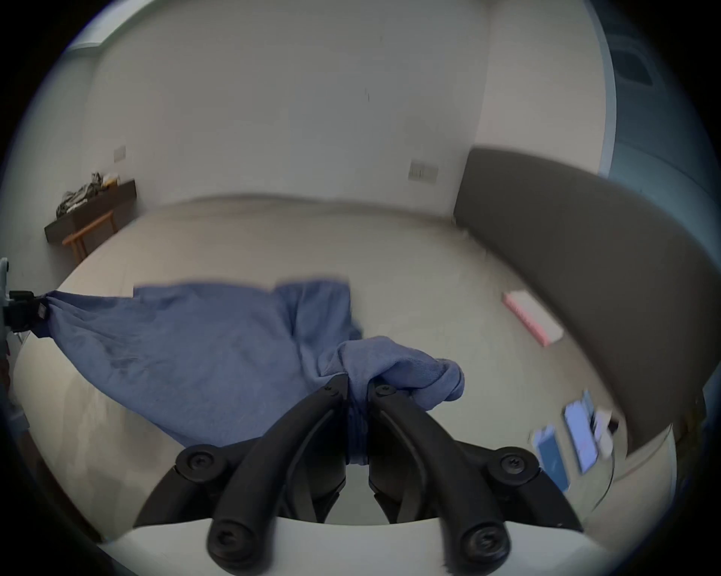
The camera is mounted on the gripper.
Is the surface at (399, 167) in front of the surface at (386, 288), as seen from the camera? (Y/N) N
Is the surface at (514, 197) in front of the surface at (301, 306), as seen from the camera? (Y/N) N
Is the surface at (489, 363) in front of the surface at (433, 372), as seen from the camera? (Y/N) N
